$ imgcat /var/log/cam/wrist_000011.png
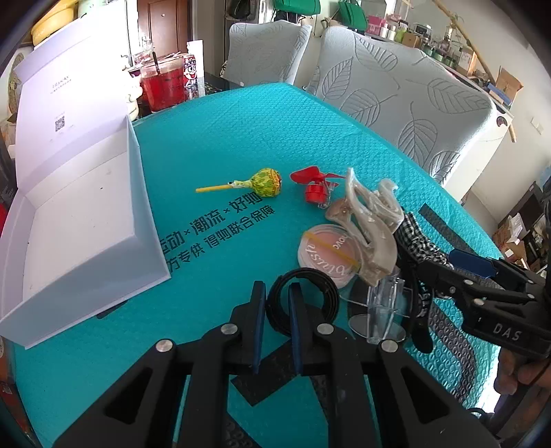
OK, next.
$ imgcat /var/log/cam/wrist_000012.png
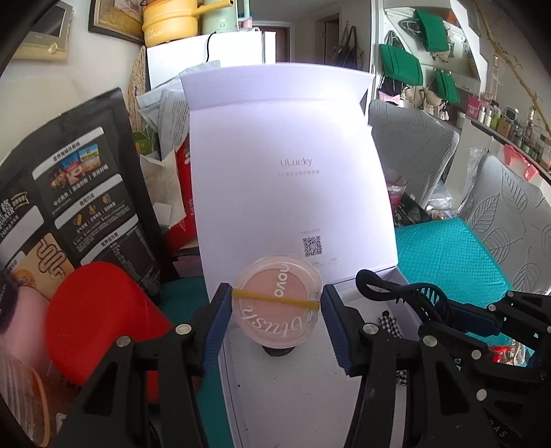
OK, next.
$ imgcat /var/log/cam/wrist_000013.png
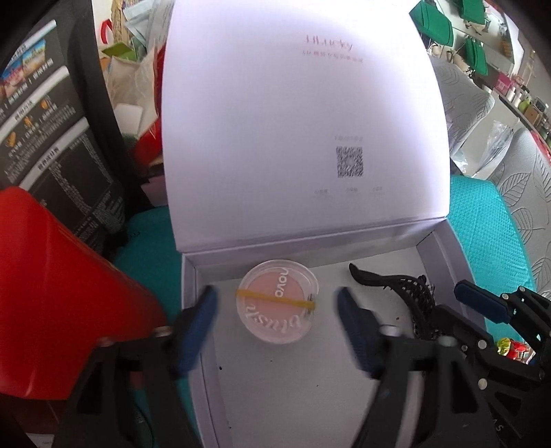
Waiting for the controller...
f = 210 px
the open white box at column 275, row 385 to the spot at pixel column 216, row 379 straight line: 4.4cm
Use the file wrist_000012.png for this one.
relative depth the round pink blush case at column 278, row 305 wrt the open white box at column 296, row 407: -5.4cm
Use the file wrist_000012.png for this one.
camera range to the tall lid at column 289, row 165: 21.4cm
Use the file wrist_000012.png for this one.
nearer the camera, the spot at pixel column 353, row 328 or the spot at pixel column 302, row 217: The spot at pixel column 353, row 328
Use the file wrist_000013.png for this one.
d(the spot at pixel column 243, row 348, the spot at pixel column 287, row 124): 15.6cm
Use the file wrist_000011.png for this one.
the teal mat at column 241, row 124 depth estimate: 27.0cm
